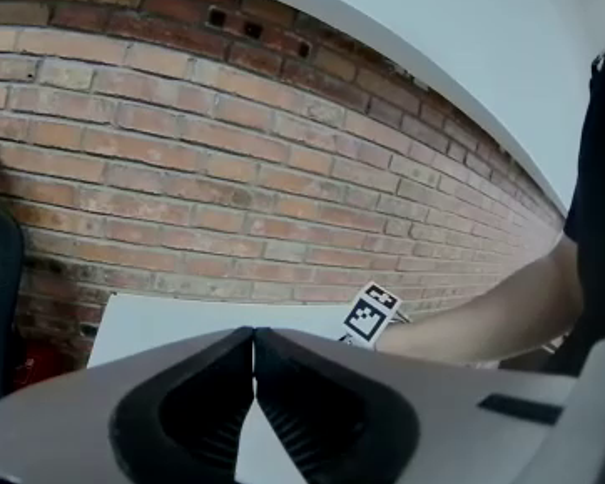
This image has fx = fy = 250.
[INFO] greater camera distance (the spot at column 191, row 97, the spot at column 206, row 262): spot at column 206, row 262
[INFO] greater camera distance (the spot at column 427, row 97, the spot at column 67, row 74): spot at column 427, row 97
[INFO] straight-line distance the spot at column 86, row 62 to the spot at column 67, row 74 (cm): 4
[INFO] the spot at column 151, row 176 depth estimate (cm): 42
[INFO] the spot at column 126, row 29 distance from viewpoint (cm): 28
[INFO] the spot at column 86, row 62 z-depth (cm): 27
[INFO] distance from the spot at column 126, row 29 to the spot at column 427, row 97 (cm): 78
